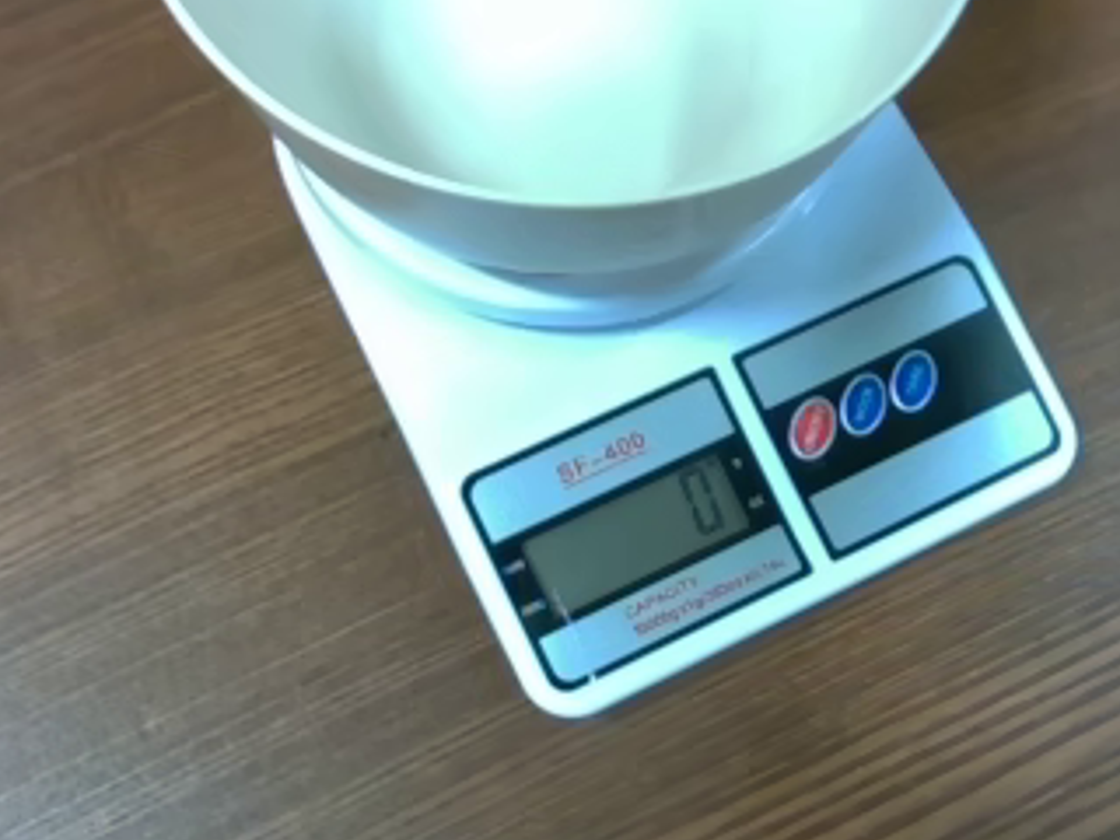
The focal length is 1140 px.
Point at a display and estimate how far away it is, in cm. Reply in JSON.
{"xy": [624, 540], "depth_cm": 26.8}
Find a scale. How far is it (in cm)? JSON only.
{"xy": [701, 456], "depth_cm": 27.2}
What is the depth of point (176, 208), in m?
0.30
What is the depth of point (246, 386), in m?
0.29
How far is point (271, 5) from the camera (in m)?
0.24
